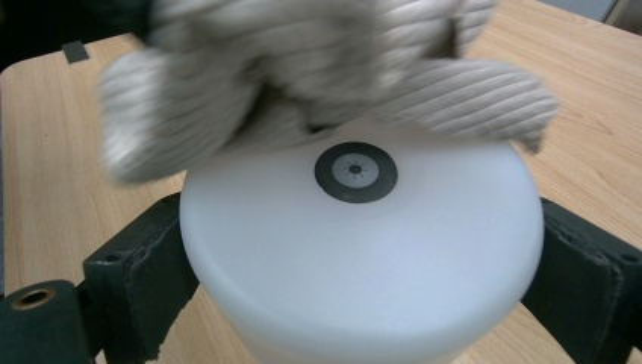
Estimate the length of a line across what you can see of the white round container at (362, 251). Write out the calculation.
Actual span ≈ 6.9 cm
Edge pixels: (185, 244), (542, 244)
Span in pixels = 542 − 185 = 357 px
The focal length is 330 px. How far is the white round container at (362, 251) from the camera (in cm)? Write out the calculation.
Depth = focal length × actual span ÷ span in pixels = 330 × 6.9 ÷ 357 = 6.4 cm
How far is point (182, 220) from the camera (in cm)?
6.8
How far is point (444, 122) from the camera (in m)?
0.072
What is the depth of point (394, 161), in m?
0.070
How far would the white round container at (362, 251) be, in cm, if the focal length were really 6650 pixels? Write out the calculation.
Depth = focal length × actual span ÷ span in pixels = 6650 × 6.9 ÷ 357 = 128.5 cm
